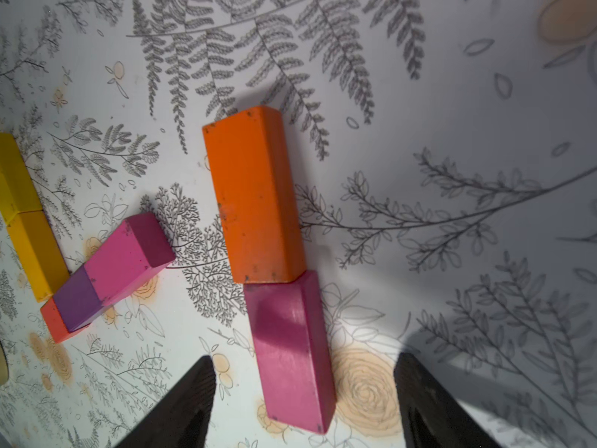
- gripper lateral delta to the orange block at <256, 195>: Left 1.8 cm.
- tool tip to the orange block at <256, 195> along axis: 2.2 cm.
